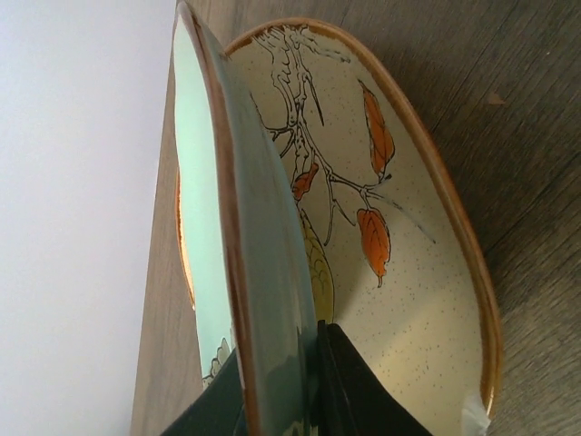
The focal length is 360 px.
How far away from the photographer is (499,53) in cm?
9.9

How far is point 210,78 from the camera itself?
0.074 m

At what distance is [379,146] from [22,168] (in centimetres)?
32.8

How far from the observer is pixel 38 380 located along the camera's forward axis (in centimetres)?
48.4

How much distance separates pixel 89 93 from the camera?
30.2cm

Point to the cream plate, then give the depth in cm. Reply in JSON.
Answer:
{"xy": [408, 272], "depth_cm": 12.1}

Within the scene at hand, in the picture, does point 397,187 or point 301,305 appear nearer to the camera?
point 301,305

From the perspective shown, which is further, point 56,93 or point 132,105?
point 132,105

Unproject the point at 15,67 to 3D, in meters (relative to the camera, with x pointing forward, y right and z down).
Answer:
(0.265, -0.206, -0.114)

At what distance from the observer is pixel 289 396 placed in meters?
0.068

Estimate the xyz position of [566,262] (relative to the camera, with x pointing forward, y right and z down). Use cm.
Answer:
(9.3, 7.4, 1.2)

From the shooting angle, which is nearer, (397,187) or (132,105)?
(397,187)

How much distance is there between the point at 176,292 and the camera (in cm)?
34.5

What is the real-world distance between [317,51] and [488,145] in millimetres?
68

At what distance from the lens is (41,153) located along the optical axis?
31.0cm

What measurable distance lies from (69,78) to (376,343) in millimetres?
309

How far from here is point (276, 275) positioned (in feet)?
0.233

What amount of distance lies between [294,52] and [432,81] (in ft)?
0.177
